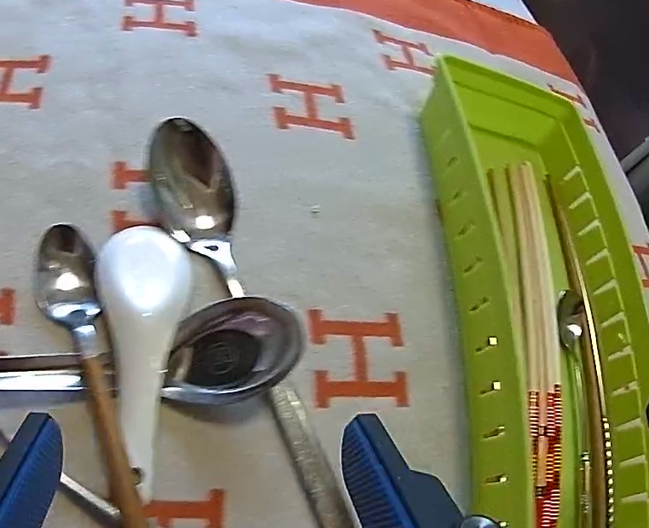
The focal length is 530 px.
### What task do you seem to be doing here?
Sorting utensils into a tray

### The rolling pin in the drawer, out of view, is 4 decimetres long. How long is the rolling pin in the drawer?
4 decimetres

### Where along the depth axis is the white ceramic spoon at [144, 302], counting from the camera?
approximately 196 millimeters

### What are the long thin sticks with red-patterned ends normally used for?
They are chopsticks, used for picking up food when eating.

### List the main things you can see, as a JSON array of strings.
["green plastic tray", "chopsticks", "metal spoons", "white spoon", "spoon with a wooden handle", "patterned tablecloth", "blue gripper fingers"]

